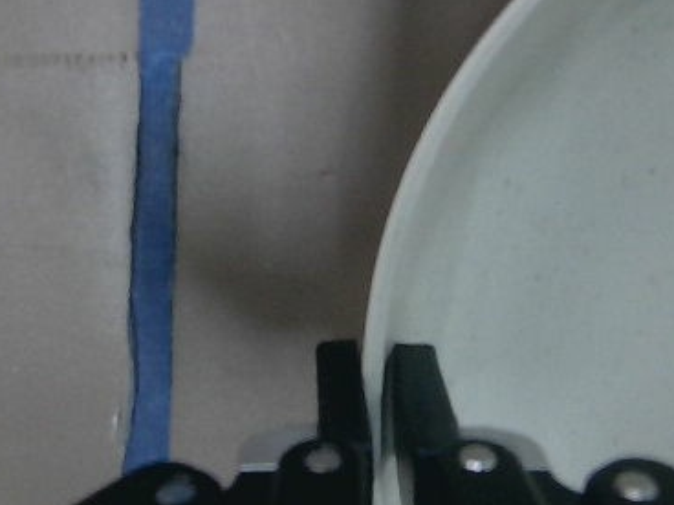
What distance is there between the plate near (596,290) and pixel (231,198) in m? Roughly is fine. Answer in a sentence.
The estimated distance from pixel (231,198) to the plate near (596,290) is 0.07 m.
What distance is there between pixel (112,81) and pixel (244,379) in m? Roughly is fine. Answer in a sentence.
The estimated distance from pixel (244,379) to pixel (112,81) is 0.07 m.
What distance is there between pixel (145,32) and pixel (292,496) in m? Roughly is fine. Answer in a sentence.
The estimated distance from pixel (292,496) to pixel (145,32) is 0.09 m.
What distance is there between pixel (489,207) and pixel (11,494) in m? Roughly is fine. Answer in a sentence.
The estimated distance from pixel (11,494) to pixel (489,207) is 0.12 m.
